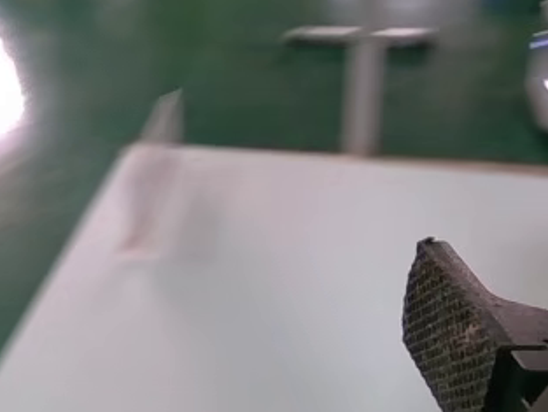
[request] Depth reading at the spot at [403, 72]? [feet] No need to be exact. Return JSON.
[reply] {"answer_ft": 10}
